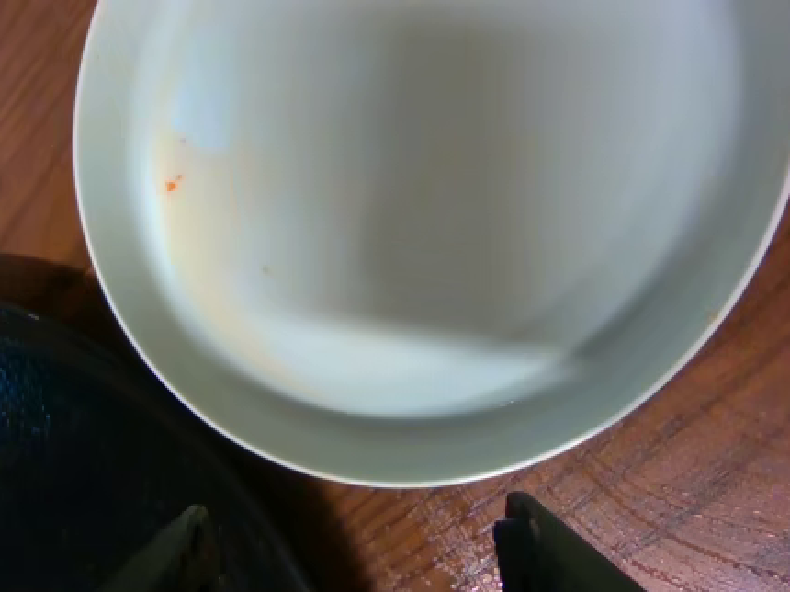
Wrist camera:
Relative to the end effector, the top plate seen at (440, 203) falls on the right.
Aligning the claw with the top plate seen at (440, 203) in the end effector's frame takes 1.1 inches to the right and 1.3 inches up.
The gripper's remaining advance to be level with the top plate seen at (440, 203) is 3.9 inches.
